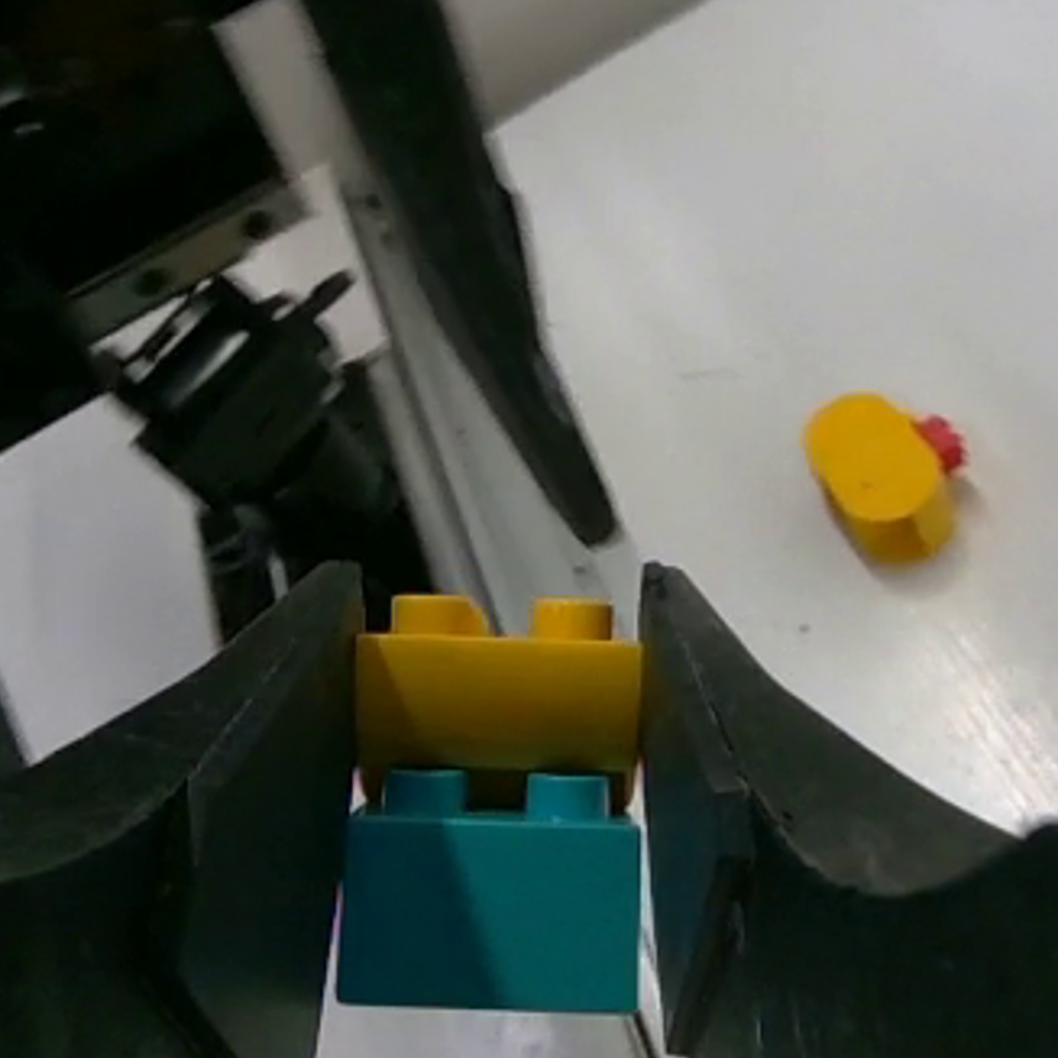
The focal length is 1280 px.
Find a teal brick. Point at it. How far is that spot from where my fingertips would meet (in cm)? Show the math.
Where the fingertips would meet: pixel (499, 594), depth ≈ 14.9 cm
Teal brick: pixel (480, 910), depth ≈ 13.0 cm
Forward = object depth - fingertip depth = 13.0 - 14.9 = -1.9 cm
Right of the fingertips ≈ -0.1 cm
Down from the fingertips ≈ 3.0 cm
Straight-line distance = √(forward² + right² + down²) = √((-1.9)² + (-0.1)² + 3.0²) = 3.6 cm
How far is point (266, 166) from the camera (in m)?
0.213
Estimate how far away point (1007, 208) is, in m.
0.554
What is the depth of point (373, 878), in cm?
13.0
